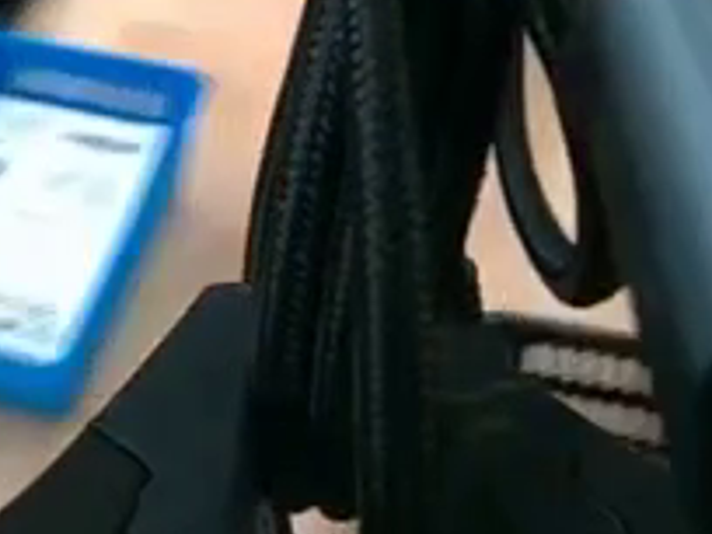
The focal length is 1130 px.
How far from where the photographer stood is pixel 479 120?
9.4 centimetres

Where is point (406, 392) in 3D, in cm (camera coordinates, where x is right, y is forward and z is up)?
(0.3, 8.8, -0.9)

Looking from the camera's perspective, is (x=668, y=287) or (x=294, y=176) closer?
(x=668, y=287)

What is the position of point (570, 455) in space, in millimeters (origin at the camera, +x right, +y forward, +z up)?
(13, 75, -12)

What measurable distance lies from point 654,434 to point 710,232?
36.7 centimetres

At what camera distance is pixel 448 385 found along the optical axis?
0.09m

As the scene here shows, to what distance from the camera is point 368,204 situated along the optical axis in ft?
0.29

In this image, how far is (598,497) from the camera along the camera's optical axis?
0.229ft

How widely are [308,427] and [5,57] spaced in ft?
1.39

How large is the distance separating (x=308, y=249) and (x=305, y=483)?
0.063 ft

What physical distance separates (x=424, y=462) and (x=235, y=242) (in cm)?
40.6

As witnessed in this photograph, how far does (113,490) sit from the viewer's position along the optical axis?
67 millimetres

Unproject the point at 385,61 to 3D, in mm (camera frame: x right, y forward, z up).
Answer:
(2, 87, 16)

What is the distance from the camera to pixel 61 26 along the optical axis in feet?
1.82

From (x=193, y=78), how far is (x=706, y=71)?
0.41 metres

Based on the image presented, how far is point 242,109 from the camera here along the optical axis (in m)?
0.53

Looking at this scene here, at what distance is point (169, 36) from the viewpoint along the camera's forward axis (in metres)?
0.55

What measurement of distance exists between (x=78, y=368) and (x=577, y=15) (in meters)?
0.35

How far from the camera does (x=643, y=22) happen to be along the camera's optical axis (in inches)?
2.78
